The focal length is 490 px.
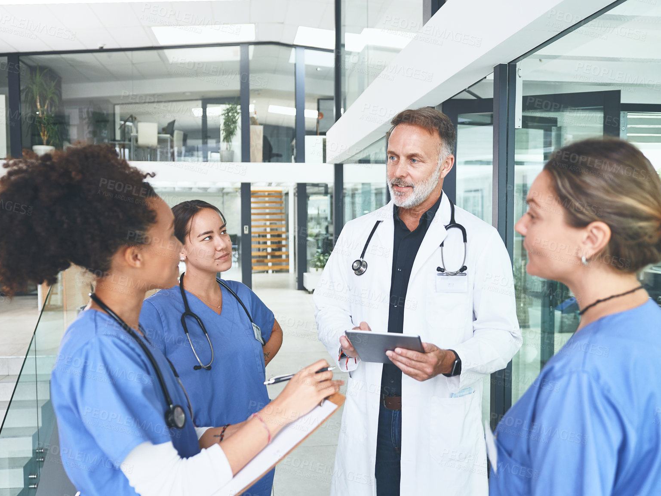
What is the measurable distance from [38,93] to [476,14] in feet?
34.5

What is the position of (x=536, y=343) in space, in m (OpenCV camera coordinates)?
(1.06, 0.49, 2.49)

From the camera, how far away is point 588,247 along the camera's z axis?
93 cm

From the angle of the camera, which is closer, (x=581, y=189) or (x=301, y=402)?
(x=581, y=189)

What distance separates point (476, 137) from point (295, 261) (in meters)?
9.89

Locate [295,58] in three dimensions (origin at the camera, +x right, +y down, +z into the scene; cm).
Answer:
(-79, -424, 1100)

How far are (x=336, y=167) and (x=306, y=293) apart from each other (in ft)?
12.6

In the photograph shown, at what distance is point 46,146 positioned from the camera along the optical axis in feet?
33.5

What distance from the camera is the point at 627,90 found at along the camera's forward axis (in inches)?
68.9

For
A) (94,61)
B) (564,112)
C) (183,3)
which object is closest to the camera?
(564,112)

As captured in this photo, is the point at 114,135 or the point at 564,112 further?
the point at 114,135

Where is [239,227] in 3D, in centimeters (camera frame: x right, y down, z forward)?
(-220, -50, 1189)

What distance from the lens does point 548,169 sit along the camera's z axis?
102cm

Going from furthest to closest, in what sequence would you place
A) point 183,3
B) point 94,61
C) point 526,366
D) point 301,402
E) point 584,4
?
point 94,61, point 183,3, point 526,366, point 584,4, point 301,402

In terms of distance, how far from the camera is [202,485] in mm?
969

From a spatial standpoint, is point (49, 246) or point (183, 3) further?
point (183, 3)

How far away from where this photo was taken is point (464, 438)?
1.76 metres

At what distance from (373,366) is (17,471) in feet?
11.1

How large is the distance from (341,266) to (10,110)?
35.6 ft

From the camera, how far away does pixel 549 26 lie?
1979 millimetres

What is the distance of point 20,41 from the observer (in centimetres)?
931

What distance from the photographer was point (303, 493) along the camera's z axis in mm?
3141

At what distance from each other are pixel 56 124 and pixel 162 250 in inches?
427
